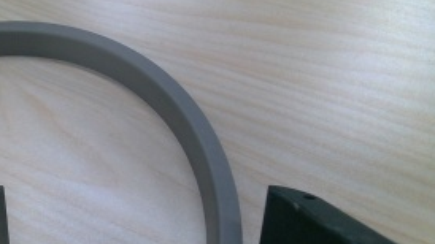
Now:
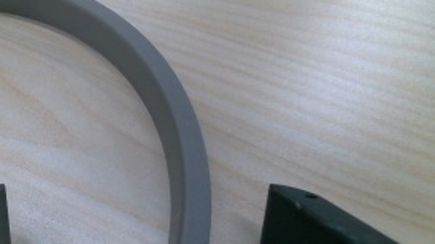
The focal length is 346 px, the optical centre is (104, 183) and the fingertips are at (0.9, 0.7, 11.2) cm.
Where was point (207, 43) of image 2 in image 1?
[236, 82]
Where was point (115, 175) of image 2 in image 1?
[156, 212]
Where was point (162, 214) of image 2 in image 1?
out of view
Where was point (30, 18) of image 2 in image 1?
[74, 62]
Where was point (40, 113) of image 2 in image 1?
[88, 155]
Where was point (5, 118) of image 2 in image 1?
[58, 159]
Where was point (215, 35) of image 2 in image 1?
[243, 74]
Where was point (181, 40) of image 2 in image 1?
[212, 79]
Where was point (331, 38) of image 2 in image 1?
[356, 72]
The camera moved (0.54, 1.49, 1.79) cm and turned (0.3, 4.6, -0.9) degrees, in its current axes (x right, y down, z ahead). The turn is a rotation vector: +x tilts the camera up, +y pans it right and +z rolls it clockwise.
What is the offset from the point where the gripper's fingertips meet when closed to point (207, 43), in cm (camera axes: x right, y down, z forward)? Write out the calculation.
In image 1: (236, 82)
Lens distortion: small
Without the rotation = (236, 82) rotated by (-0.3, -4.6, 0.9) degrees = (206, 88)
Disparity in y = 88 - 43 = 45 px
Pixels from centre = 88 - 183 = -95 px
Depth = (focal length * move down - pixels from centre * move ahead) / disparity = (346 * 1.49 - (-95) * 1.79) / 45 = (515.54 - (-170.05)) / 45 = 685.59 / 45 = 15.2 cm
Right of the camera = (x - centre x) * depth / focal length = (207 - 104) * 15.2 / 346 = 4.5 cm
Down from the camera = (y - centre y) * depth / focal length = (43 - 183) * 15.2 / 346 = -6.2 cm
From the fingertips = (right, down, depth) - fingertips = (4.5, -6.2, 15.2) - (0.9, 0.7, 11.2) = (3.6, -6.9, 4.0) cm
Is that point where the fingertips would close? no
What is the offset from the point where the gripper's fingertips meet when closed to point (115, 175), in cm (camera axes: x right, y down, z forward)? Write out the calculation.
In image 1: (156, 212)
Lens distortion: small
Without the rotation = (156, 212) rotated by (-0.3, -4.6, 0.9) degrees = (127, 214)
Disparity in y = 214 - 175 = 39 px
Pixels from centre = 214 - 183 = 31 px
Depth = (focal length * move down - pixels from centre * move ahead) / disparity = (346 * 1.49 - 31 * 1.79) / 39 = (515.54 - 55.49) / 39 = 460.05 / 39 = 11.8 cm
Right of the camera = (x - centre x) * depth / focal length = (115 - 104) * 11.8 / 346 = 0.4 cm
Down from the camera = (y - centre y) * depth / focal length = (175 - 183) * 11.8 / 346 = -0.3 cm
From the fingertips = (right, down, depth) - fingertips = (0.4, -0.3, 11.8) - (0.9, 0.7, 11.2) = (-0.5, -1.0, 0.6) cm
Is that point where the fingertips would close? maybe
